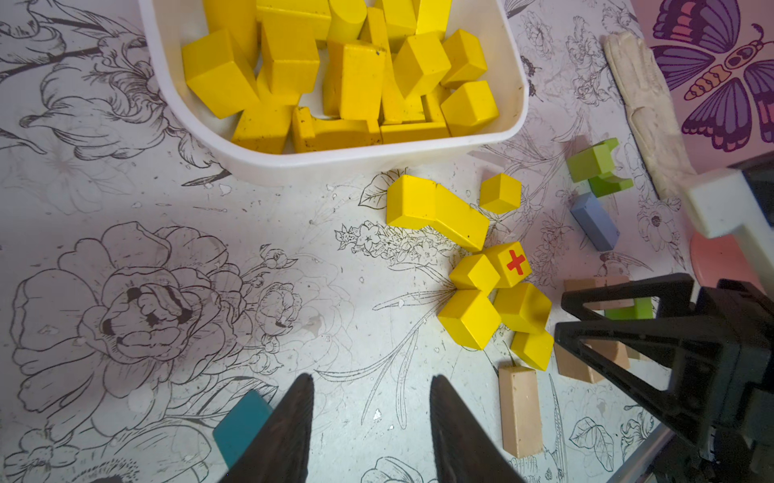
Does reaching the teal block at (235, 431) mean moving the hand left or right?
left
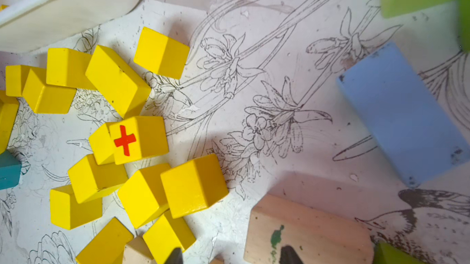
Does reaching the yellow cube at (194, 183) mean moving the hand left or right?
left
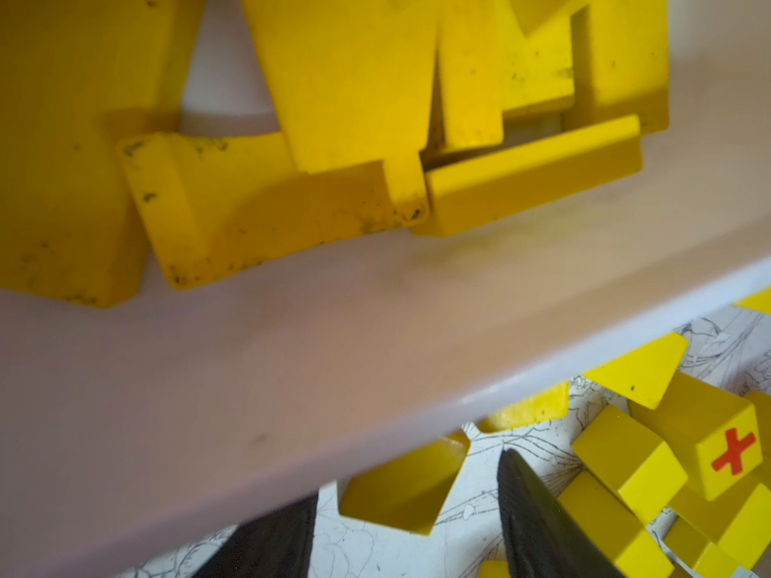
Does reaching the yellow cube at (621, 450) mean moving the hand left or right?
right
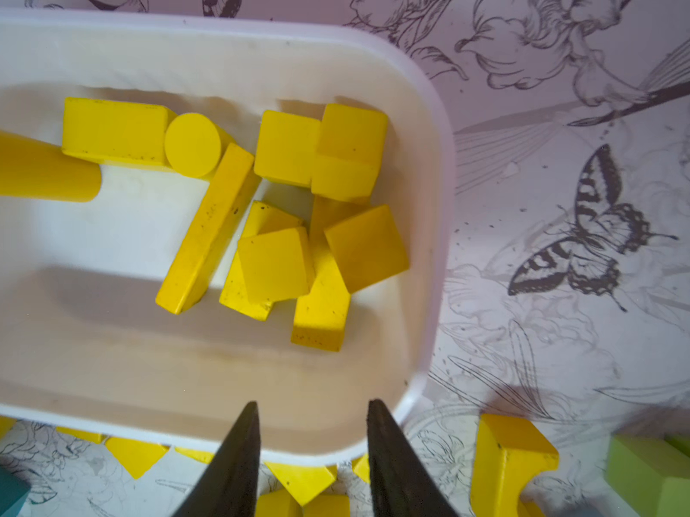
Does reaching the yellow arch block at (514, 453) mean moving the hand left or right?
right
